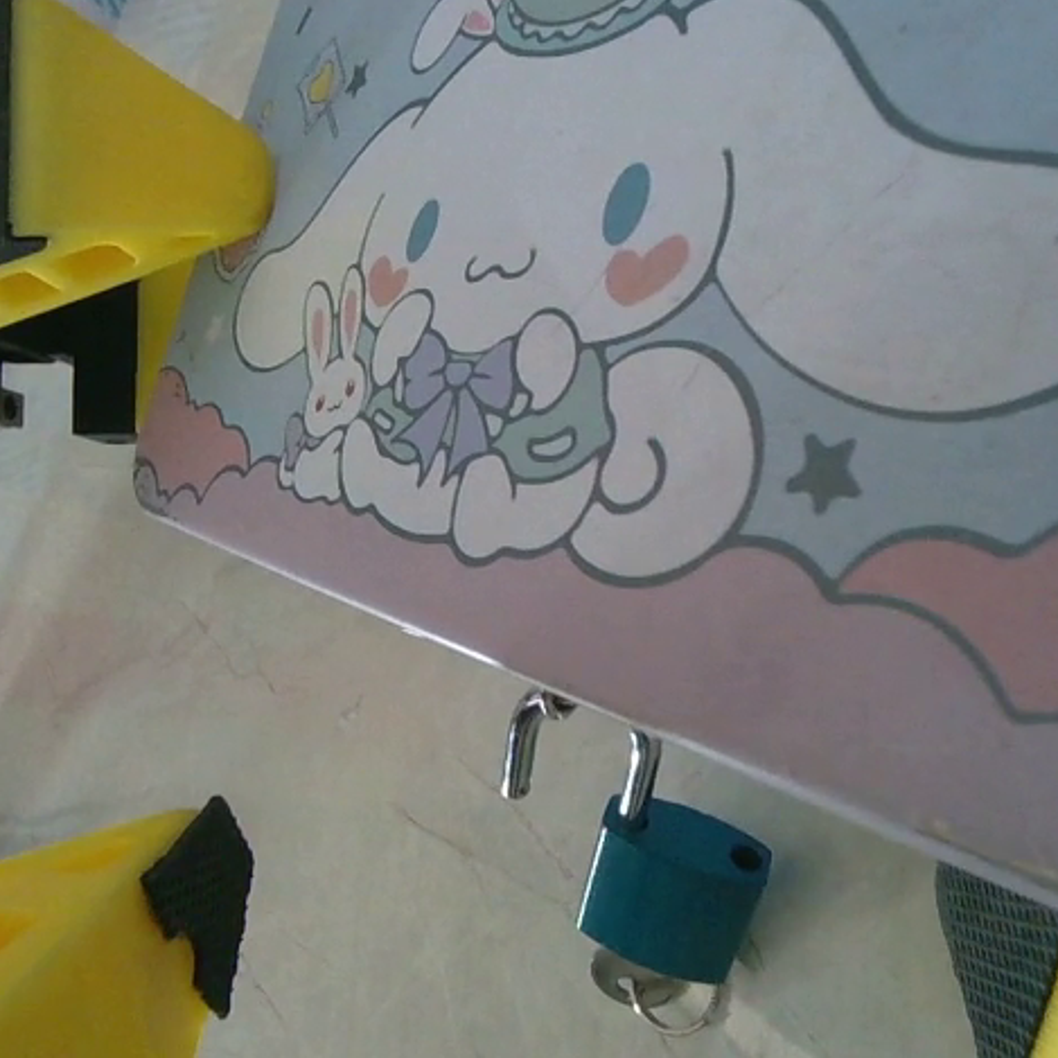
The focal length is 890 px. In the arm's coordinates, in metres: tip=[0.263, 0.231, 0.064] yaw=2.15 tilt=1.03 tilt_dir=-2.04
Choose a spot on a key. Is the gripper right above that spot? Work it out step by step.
Key: at (614, 977)
Where the gripper would land: (826, 856)
Gap right in the image ≈ -0.041 m
Gap up in the image ≈ -0.019 m
Image right, in the arm's axes = (cos(yaw), sin(yaw)) = (cos(2.15), sin(2.15)) = (-0.547, 0.837)
Image up, in the arm's axes = (-sin(yaw), cos(yaw)) = (-0.837, -0.547)
Move = gap right * image right + gap up * image up = -0.041 * (-0.547, 0.837) + (-0.019) * (-0.837, -0.547) = (0.038, -0.024) m
Goal = tip + move = (0.263, 0.231) + (0.038, -0.024) = (0.301, 0.207) m
Length of the move = sqrt(0.038^2 + (-0.024)^2) = 0.045 m
Lined up (within 0.02 m)? 0.045 >= 0.02, so no
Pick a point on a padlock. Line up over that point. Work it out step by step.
Padlock: at (673, 885)
Where the gripper would land: (826, 856)
Gap right in the image ≈ -0.015 m
Gap up in the image ≈ -0.003 m
Image right, in the arm's axes = (cos(yaw), sin(yaw)) = (cos(2.15), sin(2.15)) = (-0.547, 0.837)
Image up, in the arm's axes = (-sin(yaw), cos(yaw)) = (-0.837, -0.547)
Move = gap right * image right + gap up * image up = -0.015 * (-0.547, 0.837) + (-0.003) * (-0.837, -0.547) = (0.011, -0.011) m
Goal = tip + move = (0.263, 0.231) + (0.011, -0.011) = (0.274, 0.220) m
Length of the move = sqrt(0.011^2 + (-0.011)^2) = 0.016 m
Lined up already (within 0.02 m)? 0.016 < 0.02, so yes
